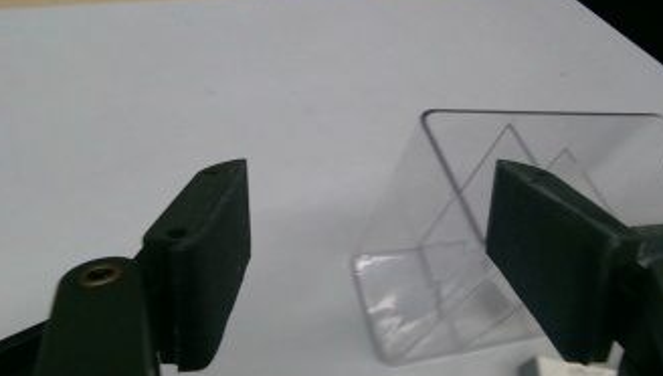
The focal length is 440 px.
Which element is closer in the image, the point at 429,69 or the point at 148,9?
the point at 148,9

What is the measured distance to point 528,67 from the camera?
1.302 feet

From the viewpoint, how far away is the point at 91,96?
0.261m

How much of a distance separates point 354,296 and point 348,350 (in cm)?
2.7

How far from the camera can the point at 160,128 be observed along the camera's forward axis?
258mm

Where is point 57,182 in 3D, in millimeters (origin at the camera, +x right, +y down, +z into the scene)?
(-137, -3, 221)

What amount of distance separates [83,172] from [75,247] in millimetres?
45

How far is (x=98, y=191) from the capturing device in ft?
0.733

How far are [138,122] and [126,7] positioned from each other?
118 mm

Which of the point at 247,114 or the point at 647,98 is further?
the point at 647,98

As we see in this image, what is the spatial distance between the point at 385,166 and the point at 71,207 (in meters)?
0.175

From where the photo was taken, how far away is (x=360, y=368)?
198 millimetres

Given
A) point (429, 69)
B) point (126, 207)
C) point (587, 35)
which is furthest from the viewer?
point (587, 35)

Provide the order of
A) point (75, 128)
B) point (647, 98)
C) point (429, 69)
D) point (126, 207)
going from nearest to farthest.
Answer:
point (126, 207) < point (75, 128) < point (429, 69) < point (647, 98)

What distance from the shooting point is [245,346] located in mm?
192

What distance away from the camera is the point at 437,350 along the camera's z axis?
0.210 m

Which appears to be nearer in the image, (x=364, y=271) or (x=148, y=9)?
(x=364, y=271)

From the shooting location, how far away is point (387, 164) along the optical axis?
28.1cm

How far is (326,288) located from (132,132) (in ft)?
0.463

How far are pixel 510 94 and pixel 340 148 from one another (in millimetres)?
176

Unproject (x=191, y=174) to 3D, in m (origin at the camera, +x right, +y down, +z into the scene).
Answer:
(-0.077, -0.007, 0.242)

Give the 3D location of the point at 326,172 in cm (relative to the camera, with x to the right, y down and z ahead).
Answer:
(-0.3, -0.9, 26.5)

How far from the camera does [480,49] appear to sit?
15.64 inches
